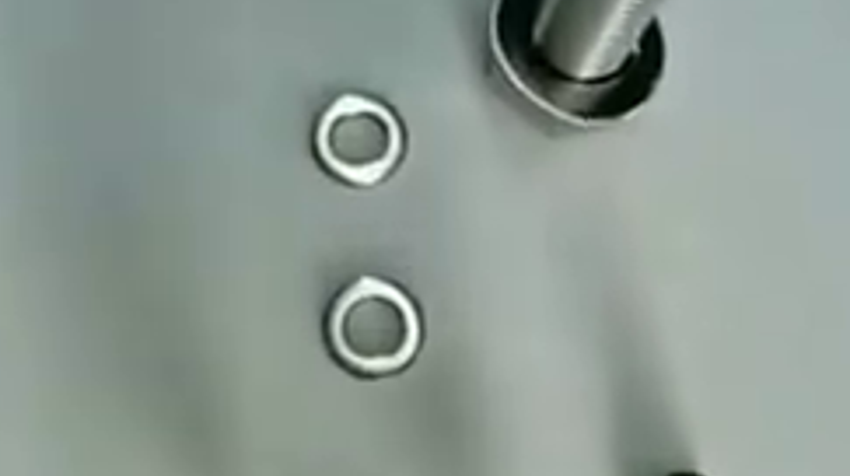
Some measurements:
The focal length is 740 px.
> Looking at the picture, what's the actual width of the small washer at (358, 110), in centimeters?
Just about 2 cm.
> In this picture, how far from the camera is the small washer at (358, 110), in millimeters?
It's about 149 mm away.
